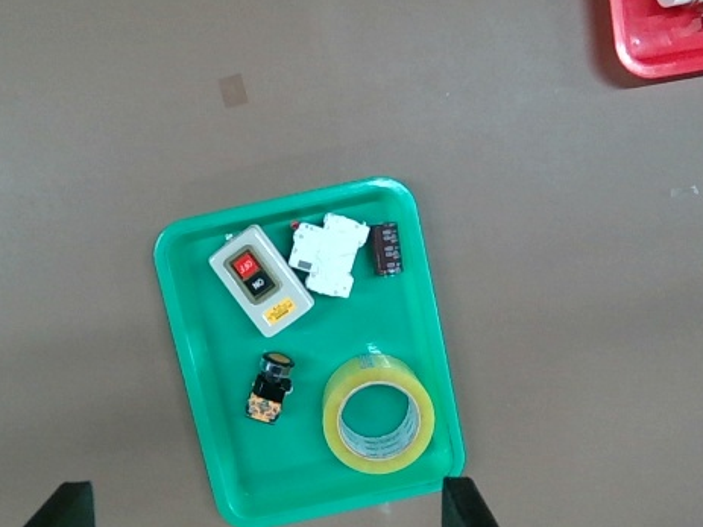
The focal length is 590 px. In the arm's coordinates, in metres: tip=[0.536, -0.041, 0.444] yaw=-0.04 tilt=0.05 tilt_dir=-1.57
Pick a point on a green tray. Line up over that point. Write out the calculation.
Green tray: pixel (198, 351)
Going straight down, the gripper lands at: (297, 273)
Gap right in the image: about -0.103 m
Gap up in the image: about -0.079 m
Image right, in the arm's axes = (cos(yaw), sin(yaw)) = (cos(-0.04), sin(-0.04)) = (0.999, -0.040)
Image up, in the arm's axes = (-sin(yaw), cos(yaw)) = (0.040, 0.999)
Move = gap right * image right + gap up * image up = -0.103 * (0.999, -0.040) + (-0.079) * (0.040, 0.999) = (-0.106, -0.075) m
Target = tip + move = (0.536, -0.041) + (-0.106, -0.075) = (0.430, -0.116) m
Length of the move = sqrt((-0.106)^2 + (-0.075)^2) = 0.130 m
Already lined up (within 0.02 m)? 0.130 >= 0.02, so no
